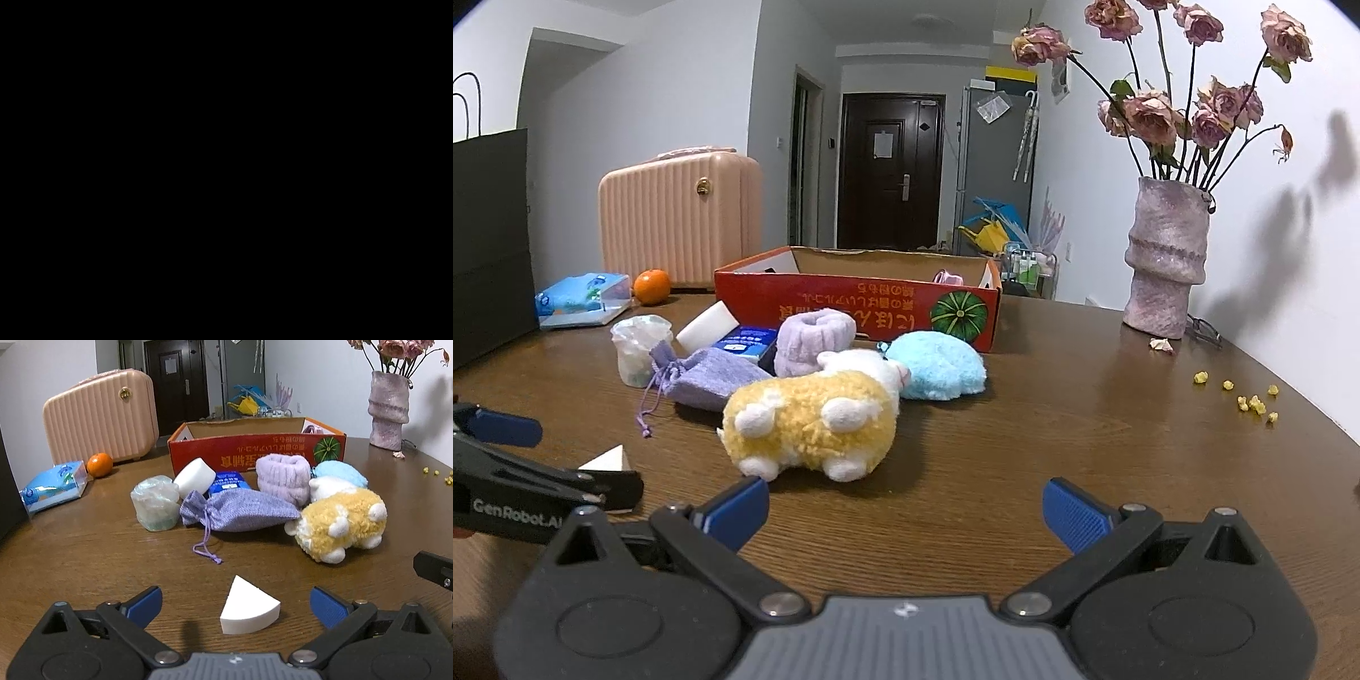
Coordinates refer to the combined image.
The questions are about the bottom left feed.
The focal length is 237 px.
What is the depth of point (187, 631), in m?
0.164
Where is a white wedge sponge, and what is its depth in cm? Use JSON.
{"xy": [249, 611], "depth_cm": 15.5}
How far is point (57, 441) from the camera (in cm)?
45.4
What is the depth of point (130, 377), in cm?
41.8
